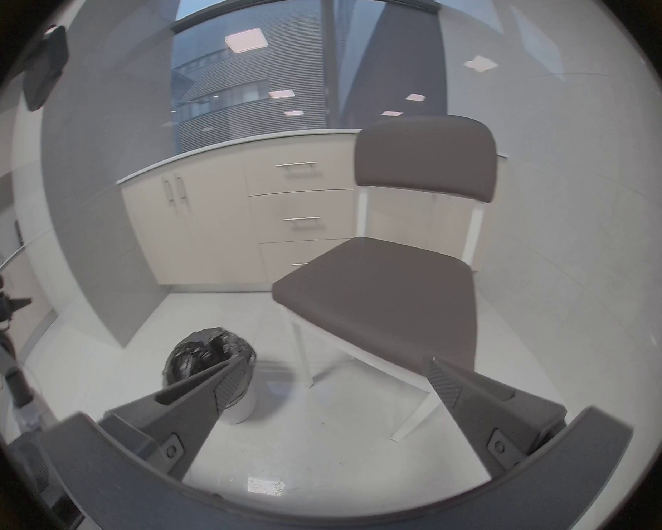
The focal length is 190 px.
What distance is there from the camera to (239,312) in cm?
91.1

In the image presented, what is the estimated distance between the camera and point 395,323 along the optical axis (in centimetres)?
25.9

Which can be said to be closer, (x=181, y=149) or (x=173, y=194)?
(x=173, y=194)

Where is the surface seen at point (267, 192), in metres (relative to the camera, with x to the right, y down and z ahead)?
(-0.265, -0.304, 0.722)

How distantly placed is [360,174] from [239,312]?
87.2 centimetres

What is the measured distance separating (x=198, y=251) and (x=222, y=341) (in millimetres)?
620

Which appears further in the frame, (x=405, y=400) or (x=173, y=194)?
(x=173, y=194)

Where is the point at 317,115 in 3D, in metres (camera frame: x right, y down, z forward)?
(-0.087, -0.978, 1.013)

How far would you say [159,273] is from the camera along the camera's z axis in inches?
35.42

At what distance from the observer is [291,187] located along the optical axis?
71.9 cm

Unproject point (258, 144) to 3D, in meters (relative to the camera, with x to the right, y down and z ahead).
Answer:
(-0.283, -0.475, 0.623)

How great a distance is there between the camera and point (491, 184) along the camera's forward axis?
330 millimetres

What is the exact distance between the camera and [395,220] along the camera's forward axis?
0.801 meters

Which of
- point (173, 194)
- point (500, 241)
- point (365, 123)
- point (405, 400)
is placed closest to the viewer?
point (405, 400)

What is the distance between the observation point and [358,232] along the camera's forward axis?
61.1cm

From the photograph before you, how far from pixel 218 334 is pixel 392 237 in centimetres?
79.5

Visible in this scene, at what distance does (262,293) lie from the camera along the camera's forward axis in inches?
41.30

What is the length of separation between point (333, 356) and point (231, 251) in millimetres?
686

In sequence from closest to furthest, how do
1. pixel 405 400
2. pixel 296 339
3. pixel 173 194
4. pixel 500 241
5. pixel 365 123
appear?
1. pixel 296 339
2. pixel 405 400
3. pixel 173 194
4. pixel 500 241
5. pixel 365 123

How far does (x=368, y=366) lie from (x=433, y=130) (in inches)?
30.62

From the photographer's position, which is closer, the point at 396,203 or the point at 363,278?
the point at 363,278

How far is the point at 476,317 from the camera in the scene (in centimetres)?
25.3

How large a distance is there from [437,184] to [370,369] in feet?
2.122
